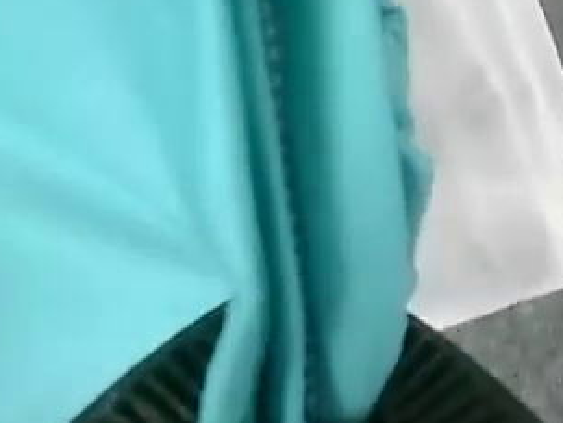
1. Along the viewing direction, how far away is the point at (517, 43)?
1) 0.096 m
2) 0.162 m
2) 0.162 m
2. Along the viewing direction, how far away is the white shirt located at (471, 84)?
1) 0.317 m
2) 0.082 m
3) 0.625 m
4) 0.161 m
4) 0.161 m
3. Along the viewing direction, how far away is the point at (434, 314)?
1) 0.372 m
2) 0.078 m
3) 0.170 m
3) 0.170 m
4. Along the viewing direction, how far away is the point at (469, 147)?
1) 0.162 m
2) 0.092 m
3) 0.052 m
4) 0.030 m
1) 0.162 m
